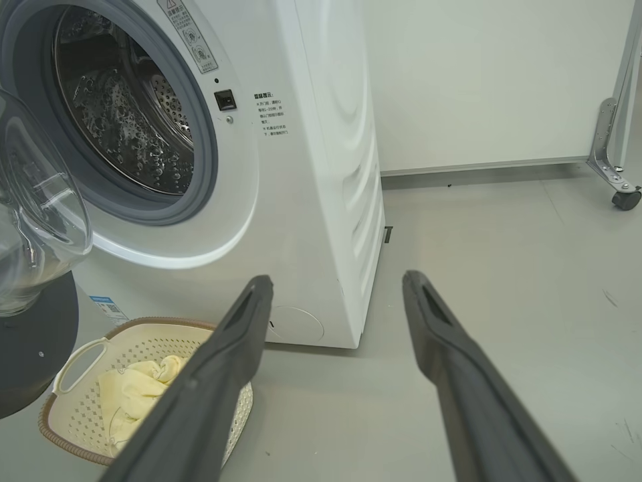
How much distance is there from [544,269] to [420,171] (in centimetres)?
46.4

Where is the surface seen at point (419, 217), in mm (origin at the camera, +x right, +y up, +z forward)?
(276, 64, 919)

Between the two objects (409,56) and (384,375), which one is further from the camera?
(409,56)

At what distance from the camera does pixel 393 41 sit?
0.814 meters

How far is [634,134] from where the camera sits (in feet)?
3.410

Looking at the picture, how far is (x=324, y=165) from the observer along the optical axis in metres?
0.413

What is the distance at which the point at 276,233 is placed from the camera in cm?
46.2

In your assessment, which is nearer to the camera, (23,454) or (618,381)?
(618,381)

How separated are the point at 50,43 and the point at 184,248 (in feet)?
1.085

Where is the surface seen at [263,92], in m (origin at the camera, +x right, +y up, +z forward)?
(-0.059, 0.154, 0.347)

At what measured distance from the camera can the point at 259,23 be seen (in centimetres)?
31.0

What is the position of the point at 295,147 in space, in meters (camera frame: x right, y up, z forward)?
(-0.028, 0.105, 0.377)

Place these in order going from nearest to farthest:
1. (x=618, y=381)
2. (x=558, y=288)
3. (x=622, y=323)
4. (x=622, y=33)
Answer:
(x=618, y=381), (x=622, y=323), (x=558, y=288), (x=622, y=33)

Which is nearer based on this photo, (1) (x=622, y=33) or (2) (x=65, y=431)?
(2) (x=65, y=431)

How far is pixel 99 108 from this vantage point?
0.536 m

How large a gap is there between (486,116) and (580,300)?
529mm

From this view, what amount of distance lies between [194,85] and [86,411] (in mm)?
531

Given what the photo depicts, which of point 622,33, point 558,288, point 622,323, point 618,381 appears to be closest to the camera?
point 618,381

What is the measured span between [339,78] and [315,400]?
50.2 cm

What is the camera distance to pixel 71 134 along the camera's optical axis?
0.512 meters

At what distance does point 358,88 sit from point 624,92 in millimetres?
738

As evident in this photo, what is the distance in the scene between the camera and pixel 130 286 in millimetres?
647

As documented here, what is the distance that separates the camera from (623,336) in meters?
0.511
